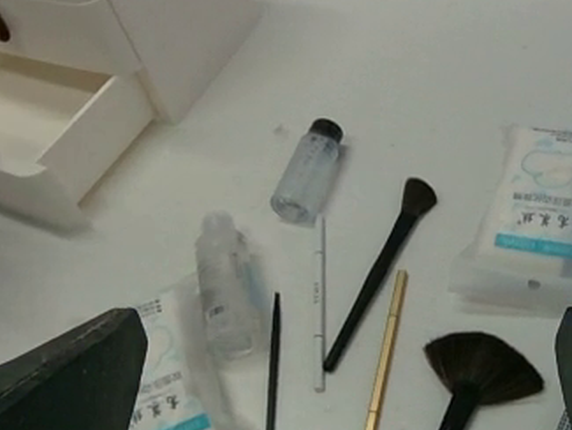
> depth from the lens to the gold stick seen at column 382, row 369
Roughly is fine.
Approx. 47 centimeters.
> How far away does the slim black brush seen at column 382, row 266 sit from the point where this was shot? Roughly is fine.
Approx. 52 centimeters.
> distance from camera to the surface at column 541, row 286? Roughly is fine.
Approx. 46 centimeters.
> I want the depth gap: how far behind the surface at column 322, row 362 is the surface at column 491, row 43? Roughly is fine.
Approx. 16 centimeters.
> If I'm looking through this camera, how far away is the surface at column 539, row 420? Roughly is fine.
Approx. 43 centimeters.
